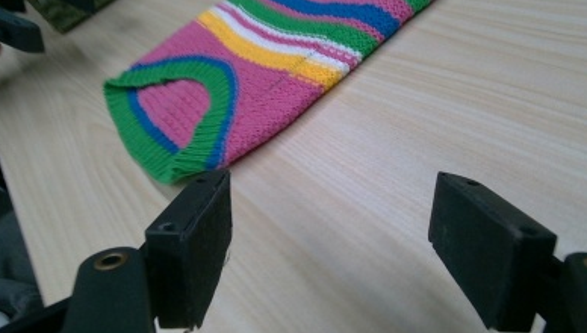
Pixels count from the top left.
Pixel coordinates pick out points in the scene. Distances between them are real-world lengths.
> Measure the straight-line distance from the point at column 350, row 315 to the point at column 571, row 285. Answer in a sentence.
The vector from the point at column 350, row 315 to the point at column 571, row 285 has a length of 7.6 cm.
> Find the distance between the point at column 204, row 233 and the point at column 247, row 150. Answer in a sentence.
distance from the point at column 204, row 233 to the point at column 247, row 150 is roughly 10.9 cm
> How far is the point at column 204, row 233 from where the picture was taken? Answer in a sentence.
Seen from the camera, the point at column 204, row 233 lies at a depth of 7.6 cm.
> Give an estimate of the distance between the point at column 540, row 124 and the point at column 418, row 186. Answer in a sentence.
The point at column 540, row 124 and the point at column 418, row 186 are 5.8 cm apart.
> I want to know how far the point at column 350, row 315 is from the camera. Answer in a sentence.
The estimated depth of the point at column 350, row 315 from the camera is 11.8 cm.
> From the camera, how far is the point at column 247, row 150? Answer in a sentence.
Along the camera's viewing axis, the point at column 247, row 150 is 18.2 cm out.
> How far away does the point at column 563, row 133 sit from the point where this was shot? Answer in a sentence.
The photo places the point at column 563, row 133 at a depth of 13.1 cm.
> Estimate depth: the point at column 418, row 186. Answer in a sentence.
Seen from the camera, the point at column 418, row 186 lies at a depth of 13.8 cm.
